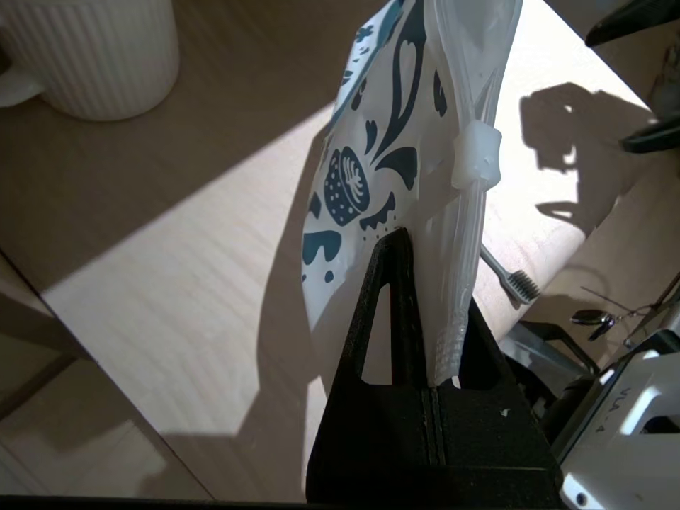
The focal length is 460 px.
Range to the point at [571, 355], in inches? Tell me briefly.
The depth at the point at [571, 355] is 35.6 inches.
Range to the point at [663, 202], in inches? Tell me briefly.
The depth at the point at [663, 202] is 54.3 inches.
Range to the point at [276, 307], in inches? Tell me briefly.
The depth at the point at [276, 307] is 11.0 inches.
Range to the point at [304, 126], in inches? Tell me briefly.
The depth at the point at [304, 126] is 12.6 inches.
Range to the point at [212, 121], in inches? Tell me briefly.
The depth at the point at [212, 121] is 12.1 inches.
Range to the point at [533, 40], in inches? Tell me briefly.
The depth at the point at [533, 40] is 15.6 inches.
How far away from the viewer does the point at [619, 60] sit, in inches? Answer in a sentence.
The range from the camera to the point at [619, 60] is 60.7 inches.
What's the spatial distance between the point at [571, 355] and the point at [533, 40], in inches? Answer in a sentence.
The segment joining the point at [571, 355] and the point at [533, 40] has a length of 27.9 inches.
